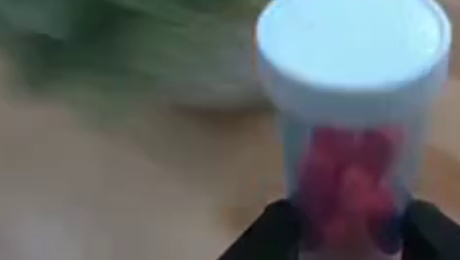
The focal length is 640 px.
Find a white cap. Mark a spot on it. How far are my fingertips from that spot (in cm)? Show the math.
Where the fingertips would meet: at (356, 227), depth ≈ 10.9 cm
White cap: at (354, 28), depth ≈ 8.3 cm
Ahead = object depth - fingertip depth = 8.3 - 10.9 = -2.6 cm
Right of the fingertips ≈ -0.3 cm
Down from the fingertips ≈ -3.0 cm
Straight-line distance = √(ahead² + right² + down²) = √((-2.6)² + (-0.3)² + (-3.0)²) = 4.0 cm
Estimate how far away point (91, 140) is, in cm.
24.8
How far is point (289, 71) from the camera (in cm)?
8.0
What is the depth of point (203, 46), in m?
0.17
